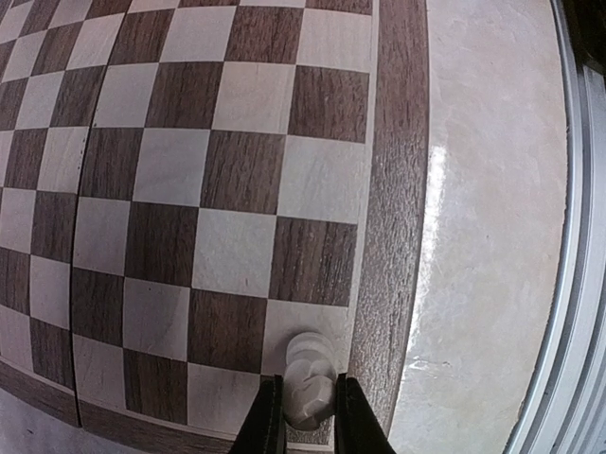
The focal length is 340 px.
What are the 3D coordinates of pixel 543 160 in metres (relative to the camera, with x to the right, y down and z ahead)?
(0.130, -0.037, 0.147)

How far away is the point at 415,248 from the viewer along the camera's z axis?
0.399ft

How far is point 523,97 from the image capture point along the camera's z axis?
14.8 cm

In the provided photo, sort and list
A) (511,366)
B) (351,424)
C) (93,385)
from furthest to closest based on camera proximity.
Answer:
(511,366), (93,385), (351,424)

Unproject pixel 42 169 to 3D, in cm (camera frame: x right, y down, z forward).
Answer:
(-12.4, -2.7, 12.3)

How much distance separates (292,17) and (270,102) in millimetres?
43

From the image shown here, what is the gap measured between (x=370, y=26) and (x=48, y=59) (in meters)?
0.16

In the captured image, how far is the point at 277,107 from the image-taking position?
0.12 meters

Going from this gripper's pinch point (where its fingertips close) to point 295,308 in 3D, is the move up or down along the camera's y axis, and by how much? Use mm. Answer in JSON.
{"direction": "up", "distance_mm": 21}

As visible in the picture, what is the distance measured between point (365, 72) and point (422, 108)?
0.090 feet

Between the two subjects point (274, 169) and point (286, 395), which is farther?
point (274, 169)

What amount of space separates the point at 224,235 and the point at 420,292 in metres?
0.09

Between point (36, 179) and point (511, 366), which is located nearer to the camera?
point (36, 179)

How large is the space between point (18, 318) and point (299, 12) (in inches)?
7.82

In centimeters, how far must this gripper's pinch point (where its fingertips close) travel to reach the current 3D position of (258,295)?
4.1

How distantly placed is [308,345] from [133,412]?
0.290 ft

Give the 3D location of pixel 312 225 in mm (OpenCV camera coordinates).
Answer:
(3, -1, 122)

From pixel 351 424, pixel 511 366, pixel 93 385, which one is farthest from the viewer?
pixel 511 366

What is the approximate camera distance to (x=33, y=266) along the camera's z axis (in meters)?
0.12

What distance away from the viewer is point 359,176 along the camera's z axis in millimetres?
122

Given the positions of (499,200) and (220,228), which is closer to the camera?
(220,228)

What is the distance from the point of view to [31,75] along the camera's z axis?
12.5 centimetres

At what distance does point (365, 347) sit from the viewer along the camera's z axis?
0.12m

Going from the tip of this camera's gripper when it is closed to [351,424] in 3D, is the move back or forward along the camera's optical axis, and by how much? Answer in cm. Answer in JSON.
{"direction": "back", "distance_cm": 2.7}

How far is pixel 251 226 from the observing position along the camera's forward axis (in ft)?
0.40

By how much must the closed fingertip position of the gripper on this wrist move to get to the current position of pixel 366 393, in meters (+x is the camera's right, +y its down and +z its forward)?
(0.023, 0.015, 0.025)

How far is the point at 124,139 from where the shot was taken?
12.3cm
